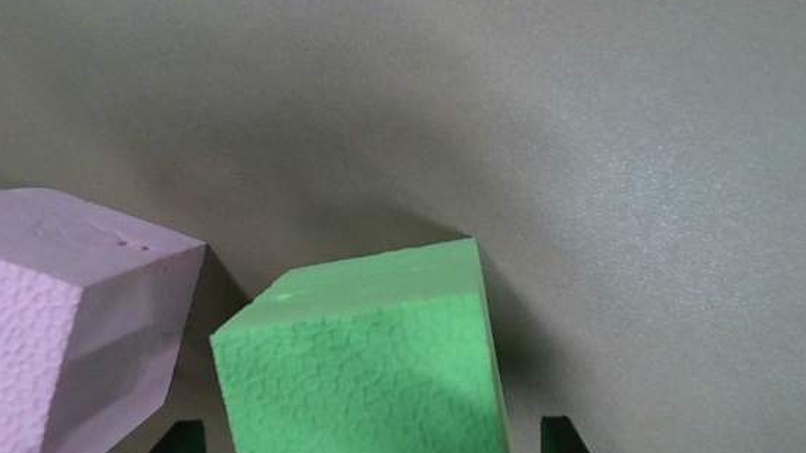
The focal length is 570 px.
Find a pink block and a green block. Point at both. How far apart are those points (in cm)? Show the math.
Pink block: at (63, 290), depth ≈ 12.3 cm
Green block: at (358, 369), depth ≈ 11.6 cm
Difference in the image plane ≈ 6.7 cm
Depth difference = 12.3 - 11.6 = 0.7 cm
Distance = sqrt(difference in the image plane^2 + depth difference^2) = sqrt(6.7^2 + 0.7^2) = 6.7 cm
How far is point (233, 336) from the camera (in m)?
0.12
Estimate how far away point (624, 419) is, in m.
0.18
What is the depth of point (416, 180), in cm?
17.4
